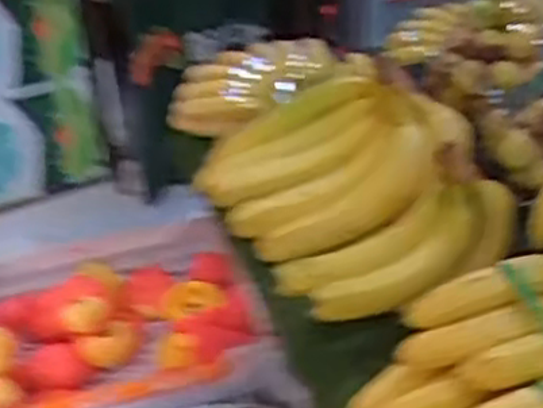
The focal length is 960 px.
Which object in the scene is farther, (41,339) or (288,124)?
(41,339)

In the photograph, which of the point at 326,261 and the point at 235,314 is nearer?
the point at 326,261

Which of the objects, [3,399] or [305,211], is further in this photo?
[3,399]

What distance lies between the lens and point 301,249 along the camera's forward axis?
1030 mm

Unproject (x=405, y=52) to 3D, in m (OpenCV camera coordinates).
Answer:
(0.182, -0.205, 1.296)

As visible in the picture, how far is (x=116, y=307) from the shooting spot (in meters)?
1.59

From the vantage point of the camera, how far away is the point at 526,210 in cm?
95.8

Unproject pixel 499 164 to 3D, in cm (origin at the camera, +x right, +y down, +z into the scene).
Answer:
(23.5, -4.1, 98.5)

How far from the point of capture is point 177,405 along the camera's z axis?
1.40 metres

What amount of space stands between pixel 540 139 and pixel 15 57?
1473 millimetres

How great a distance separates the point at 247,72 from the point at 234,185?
0.20 metres

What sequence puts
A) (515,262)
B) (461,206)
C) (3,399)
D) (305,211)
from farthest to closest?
1. (3,399)
2. (305,211)
3. (461,206)
4. (515,262)

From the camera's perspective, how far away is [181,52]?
2179mm

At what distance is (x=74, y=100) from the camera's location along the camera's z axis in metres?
2.25

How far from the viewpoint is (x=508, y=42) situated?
105.5 cm

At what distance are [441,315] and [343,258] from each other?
15.1 cm

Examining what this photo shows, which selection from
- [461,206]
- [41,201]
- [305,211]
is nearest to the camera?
[461,206]

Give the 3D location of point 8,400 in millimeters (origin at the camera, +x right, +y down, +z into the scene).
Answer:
(-393, 294, 1436)

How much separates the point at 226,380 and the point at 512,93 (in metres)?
0.65

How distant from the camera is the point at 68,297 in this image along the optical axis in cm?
155.2

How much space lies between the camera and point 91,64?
7.128 ft

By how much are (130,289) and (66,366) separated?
170 millimetres

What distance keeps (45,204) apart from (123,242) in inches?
29.11
